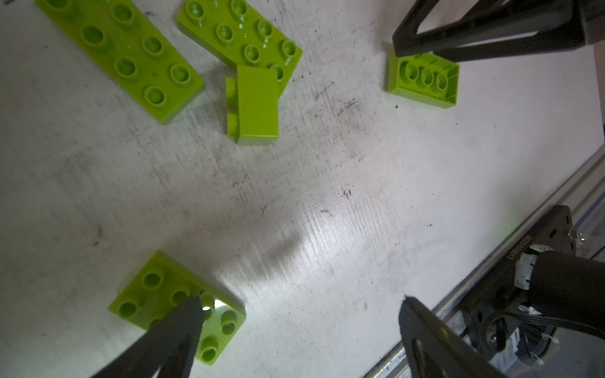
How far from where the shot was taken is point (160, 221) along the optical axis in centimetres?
11.7

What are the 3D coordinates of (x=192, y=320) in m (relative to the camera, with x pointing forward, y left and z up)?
(0.087, 0.045, -0.051)

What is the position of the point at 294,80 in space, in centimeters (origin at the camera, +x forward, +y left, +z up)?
(13.9, 0.4, 6.7)

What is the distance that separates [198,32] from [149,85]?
3.7 centimetres

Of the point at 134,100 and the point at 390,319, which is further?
the point at 390,319

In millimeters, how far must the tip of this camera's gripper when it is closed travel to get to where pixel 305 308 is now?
63

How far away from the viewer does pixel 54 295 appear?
0.104m

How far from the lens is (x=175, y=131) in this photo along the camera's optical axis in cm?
11.7

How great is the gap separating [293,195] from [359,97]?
85 millimetres

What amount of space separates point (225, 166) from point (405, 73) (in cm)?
14.1

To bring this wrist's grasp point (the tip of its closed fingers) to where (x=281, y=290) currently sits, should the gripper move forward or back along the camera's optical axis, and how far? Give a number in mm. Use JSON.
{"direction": "forward", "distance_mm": 48}

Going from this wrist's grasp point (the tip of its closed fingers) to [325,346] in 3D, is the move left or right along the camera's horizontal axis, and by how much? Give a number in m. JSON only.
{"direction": "right", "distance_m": 0.018}

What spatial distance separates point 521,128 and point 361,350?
10.61 inches

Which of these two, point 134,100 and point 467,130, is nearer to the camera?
point 134,100

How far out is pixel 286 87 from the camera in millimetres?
137

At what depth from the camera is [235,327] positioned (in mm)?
122

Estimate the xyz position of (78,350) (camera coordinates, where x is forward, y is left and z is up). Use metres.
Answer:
(0.108, 0.114, -0.078)

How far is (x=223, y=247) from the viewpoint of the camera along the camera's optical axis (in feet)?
0.422

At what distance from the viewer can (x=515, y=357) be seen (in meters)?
0.243

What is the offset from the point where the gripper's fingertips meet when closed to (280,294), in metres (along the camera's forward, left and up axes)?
(0.048, 0.014, -0.017)

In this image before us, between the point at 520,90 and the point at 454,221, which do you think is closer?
the point at 454,221

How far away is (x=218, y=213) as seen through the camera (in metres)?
0.127

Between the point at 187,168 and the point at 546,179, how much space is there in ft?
1.251

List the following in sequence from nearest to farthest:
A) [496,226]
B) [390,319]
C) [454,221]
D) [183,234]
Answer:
[183,234], [390,319], [454,221], [496,226]

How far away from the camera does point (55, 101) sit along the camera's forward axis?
0.100 meters

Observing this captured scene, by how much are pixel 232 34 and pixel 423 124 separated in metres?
0.158

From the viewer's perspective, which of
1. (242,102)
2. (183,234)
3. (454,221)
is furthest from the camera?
(454,221)
